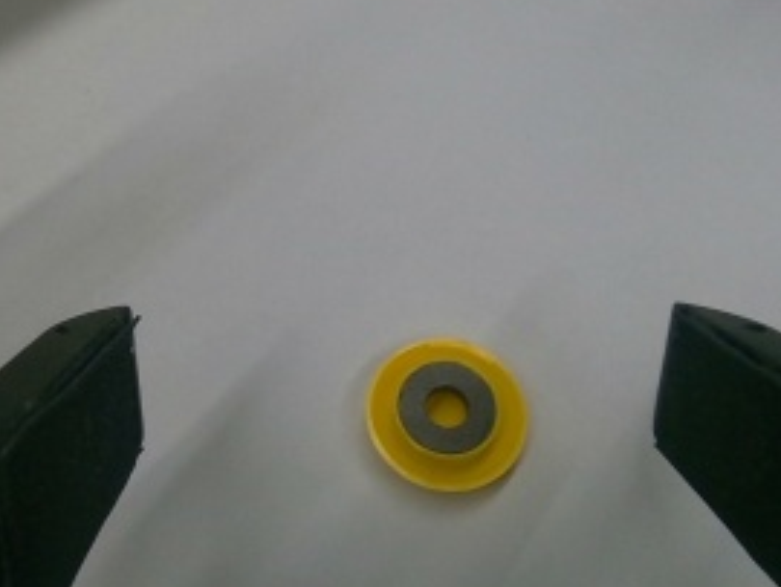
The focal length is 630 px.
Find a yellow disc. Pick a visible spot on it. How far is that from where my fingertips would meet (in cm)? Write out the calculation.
Where the fingertips would meet: pixel (384, 342), depth ~ 11.4 cm
Yellow disc: pixel (444, 472), depth ~ 11.0 cm
Ahead = object depth - fingertip depth = 11.0 - 11.4 = -0.4 cm
Right of the fingertips ~ 1.0 cm
Down from the fingertips ~ 2.3 cm
Distance = sqrt(ahead**2 + right**2 + down**2) = sqrt((-0.4)**2 + 1.0**2 + 2.3**2) = 2.5 cm
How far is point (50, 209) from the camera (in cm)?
14.8
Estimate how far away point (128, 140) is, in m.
0.16
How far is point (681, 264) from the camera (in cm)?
13.6
